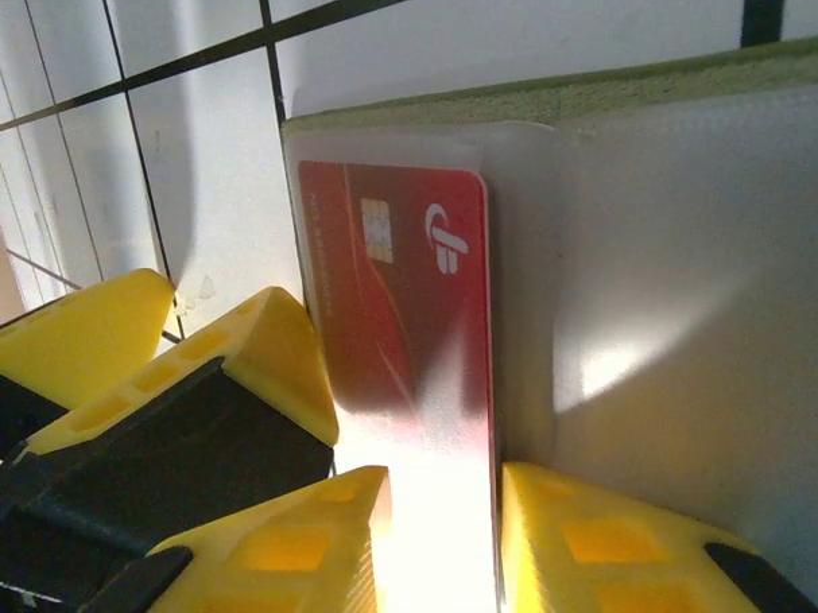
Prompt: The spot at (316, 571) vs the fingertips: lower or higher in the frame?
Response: lower

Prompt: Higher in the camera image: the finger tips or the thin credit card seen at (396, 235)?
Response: the thin credit card seen at (396, 235)

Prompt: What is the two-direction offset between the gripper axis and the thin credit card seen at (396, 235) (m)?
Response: left: 0.008 m, up: 0.038 m

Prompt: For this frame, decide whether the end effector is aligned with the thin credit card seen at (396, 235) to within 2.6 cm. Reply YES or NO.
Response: NO

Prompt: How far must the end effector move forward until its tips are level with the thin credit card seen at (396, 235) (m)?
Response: 0.026 m

